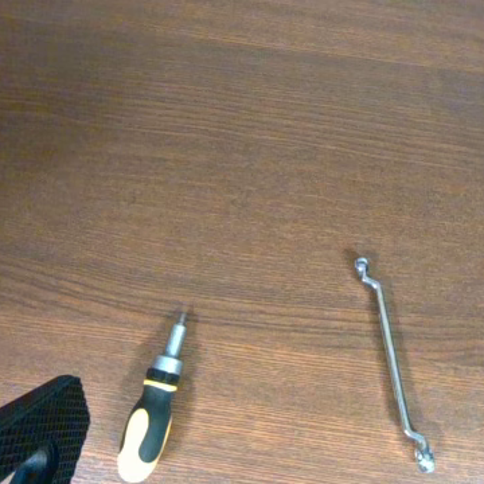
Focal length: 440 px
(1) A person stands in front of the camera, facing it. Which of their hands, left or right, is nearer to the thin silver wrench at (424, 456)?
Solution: left
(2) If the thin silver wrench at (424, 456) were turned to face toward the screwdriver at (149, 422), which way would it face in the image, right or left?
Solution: left
